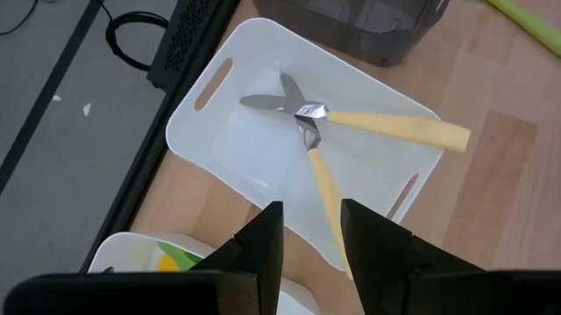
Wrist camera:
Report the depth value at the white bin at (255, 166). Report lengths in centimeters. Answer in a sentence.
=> The white bin at (255, 166) has a depth from the camera of 30.0 centimeters.
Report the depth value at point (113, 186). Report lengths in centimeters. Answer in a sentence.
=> Point (113, 186) has a depth from the camera of 119.4 centimeters.
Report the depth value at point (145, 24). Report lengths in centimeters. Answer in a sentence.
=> Point (145, 24) has a depth from the camera of 127.4 centimeters.
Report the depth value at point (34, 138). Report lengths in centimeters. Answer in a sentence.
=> Point (34, 138) has a depth from the camera of 127.4 centimeters.
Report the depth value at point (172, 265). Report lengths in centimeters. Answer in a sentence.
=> Point (172, 265) has a depth from the camera of 28.2 centimeters.
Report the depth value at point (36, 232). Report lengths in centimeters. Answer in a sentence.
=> Point (36, 232) has a depth from the camera of 120.8 centimeters.
